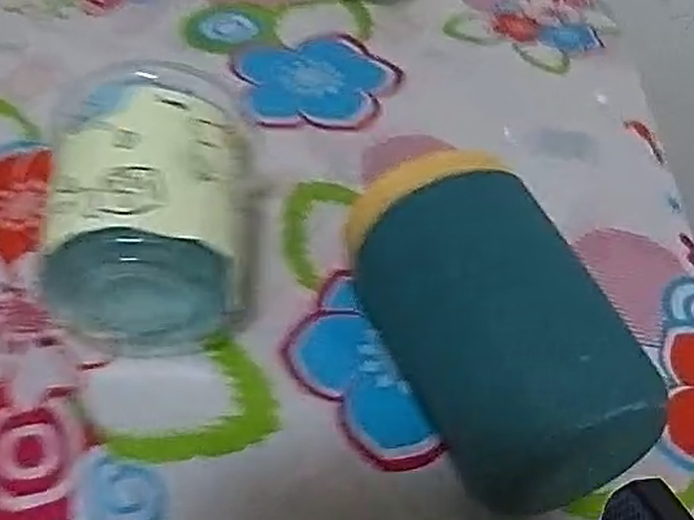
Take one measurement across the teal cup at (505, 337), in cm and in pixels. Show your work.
True size ≈ 6.5 cm
Endpoints: (411, 393), (598, 284)
Apparent size = √((598 − 411)² + (393 − 284)²) = 216 px
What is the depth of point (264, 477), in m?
0.234
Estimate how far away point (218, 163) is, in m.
0.252
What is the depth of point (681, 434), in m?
0.245
